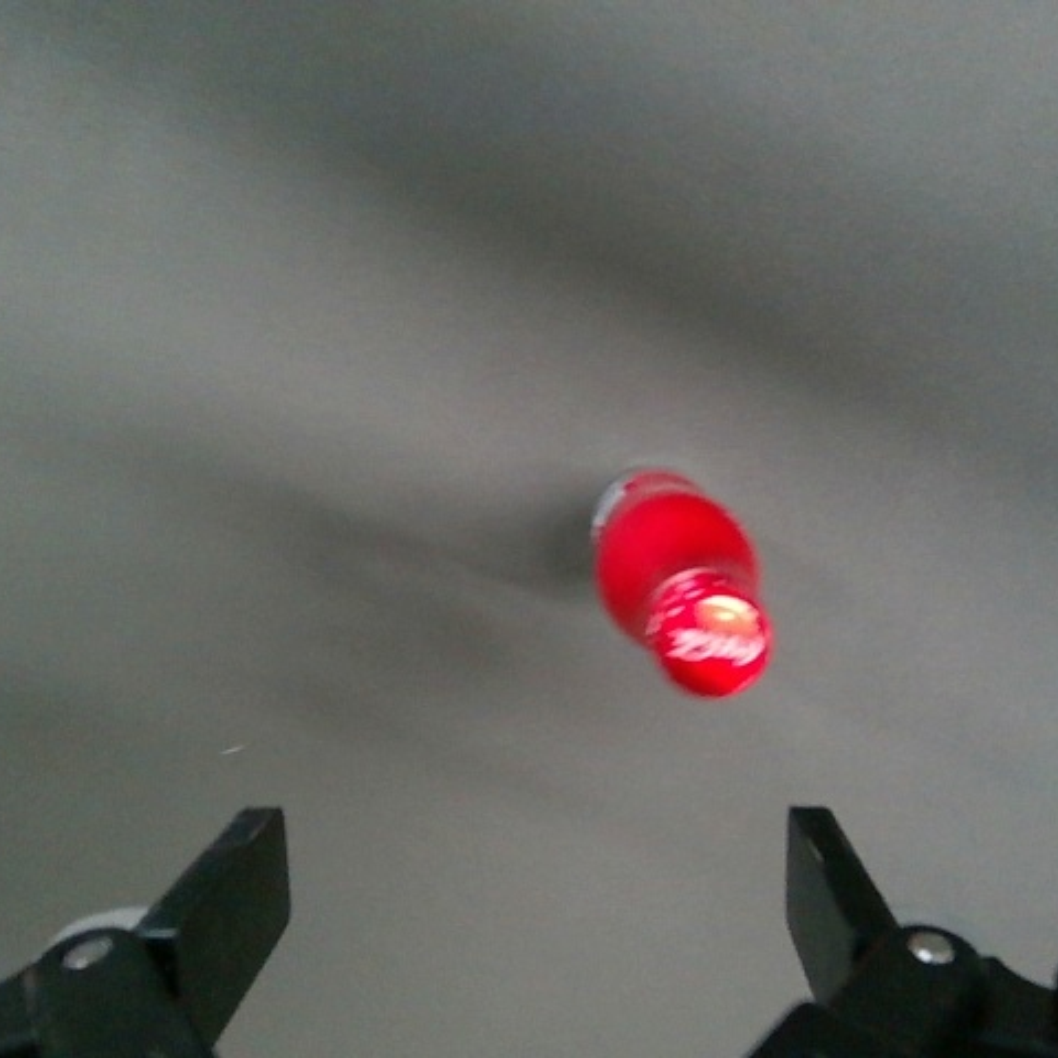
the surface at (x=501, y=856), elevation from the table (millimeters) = 0
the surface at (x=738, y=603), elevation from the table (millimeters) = 174
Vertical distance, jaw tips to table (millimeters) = 223
